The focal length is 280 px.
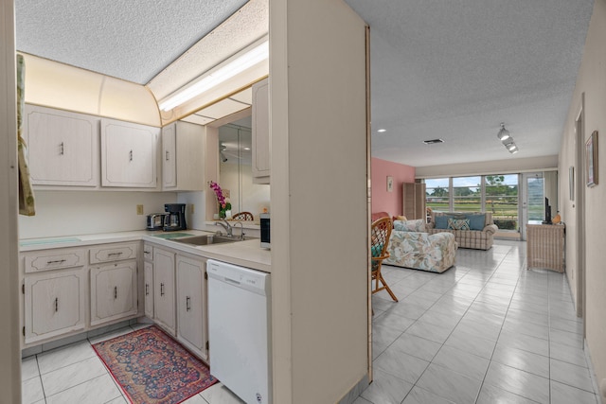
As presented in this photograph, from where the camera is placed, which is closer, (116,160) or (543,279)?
(116,160)

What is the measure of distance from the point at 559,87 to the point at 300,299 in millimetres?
3345

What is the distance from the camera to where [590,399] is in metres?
1.65

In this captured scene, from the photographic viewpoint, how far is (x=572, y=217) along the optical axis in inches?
131

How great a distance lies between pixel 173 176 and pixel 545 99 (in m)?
4.23

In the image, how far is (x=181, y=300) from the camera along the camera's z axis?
86.6 inches

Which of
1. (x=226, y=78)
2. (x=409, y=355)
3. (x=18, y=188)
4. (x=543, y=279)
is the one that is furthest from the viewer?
(x=543, y=279)

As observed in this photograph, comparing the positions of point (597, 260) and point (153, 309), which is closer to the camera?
point (597, 260)

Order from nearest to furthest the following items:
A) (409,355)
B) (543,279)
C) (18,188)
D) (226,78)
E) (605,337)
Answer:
1. (18,188)
2. (605,337)
3. (409,355)
4. (226,78)
5. (543,279)

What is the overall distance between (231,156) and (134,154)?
41.7 inches

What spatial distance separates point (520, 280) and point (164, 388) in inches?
182

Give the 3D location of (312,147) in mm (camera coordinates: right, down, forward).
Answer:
(51, -279, 1422)

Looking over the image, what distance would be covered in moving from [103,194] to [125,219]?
1.14 feet

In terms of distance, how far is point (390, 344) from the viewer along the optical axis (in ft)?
7.65

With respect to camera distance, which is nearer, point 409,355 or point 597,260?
point 597,260

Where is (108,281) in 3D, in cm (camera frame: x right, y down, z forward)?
(-180, 74, 259)

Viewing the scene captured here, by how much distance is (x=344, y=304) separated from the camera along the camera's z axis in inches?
64.4

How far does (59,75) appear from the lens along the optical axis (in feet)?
8.98

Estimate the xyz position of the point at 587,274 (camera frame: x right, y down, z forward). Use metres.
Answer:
(2.19, 0.56, 2.15)

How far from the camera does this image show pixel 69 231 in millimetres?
2854

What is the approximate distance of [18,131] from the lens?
0.84 meters

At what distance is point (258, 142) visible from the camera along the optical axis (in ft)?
6.66

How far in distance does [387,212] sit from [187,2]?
7.25 m
